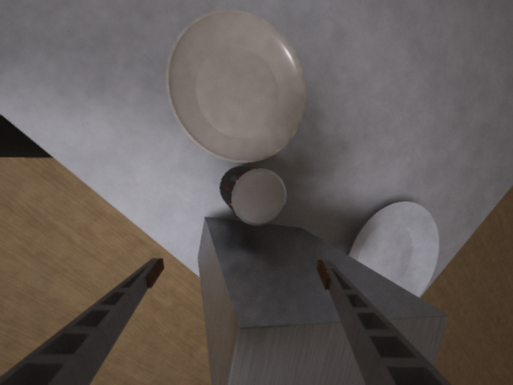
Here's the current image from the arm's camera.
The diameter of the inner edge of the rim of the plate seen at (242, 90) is 21cm.
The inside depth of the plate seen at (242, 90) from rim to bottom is 2cm.
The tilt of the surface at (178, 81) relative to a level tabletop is 25°.
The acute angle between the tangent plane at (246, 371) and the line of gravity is 90°.
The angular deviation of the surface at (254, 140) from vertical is 71°.
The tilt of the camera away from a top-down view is 20°.
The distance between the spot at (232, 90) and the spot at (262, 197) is 19cm.
